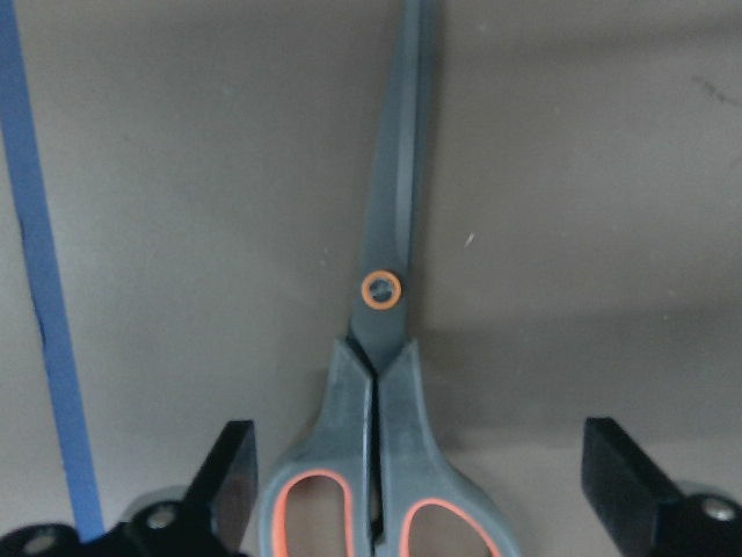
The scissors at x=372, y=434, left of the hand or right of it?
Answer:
Left.
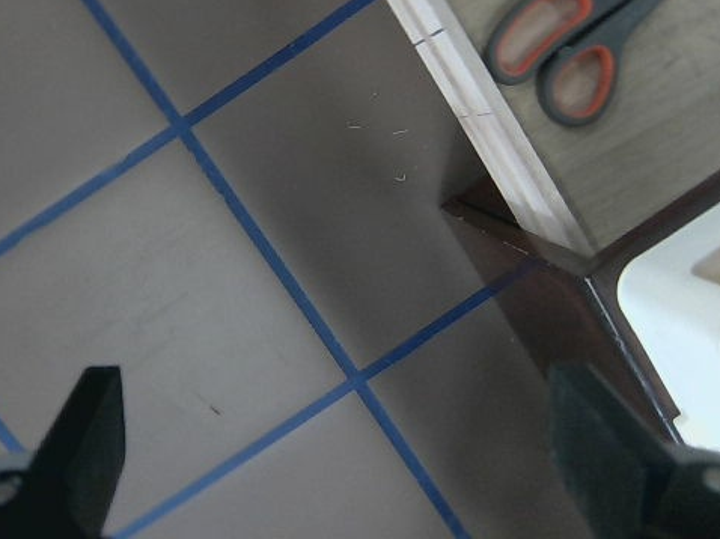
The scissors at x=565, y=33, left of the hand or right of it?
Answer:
Right.
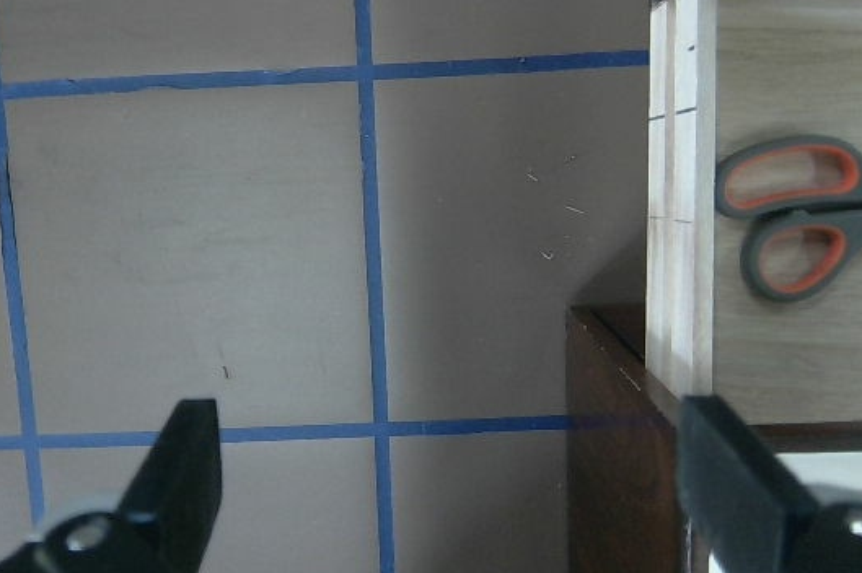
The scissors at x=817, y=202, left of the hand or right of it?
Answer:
Right.
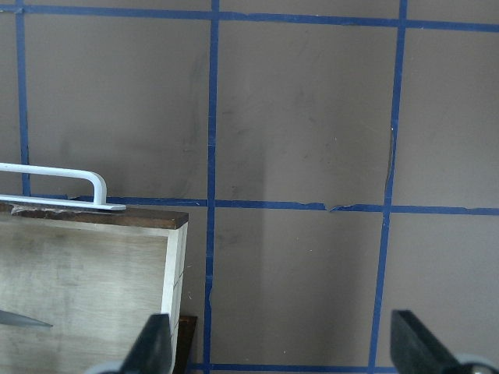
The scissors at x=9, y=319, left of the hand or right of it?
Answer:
Left.
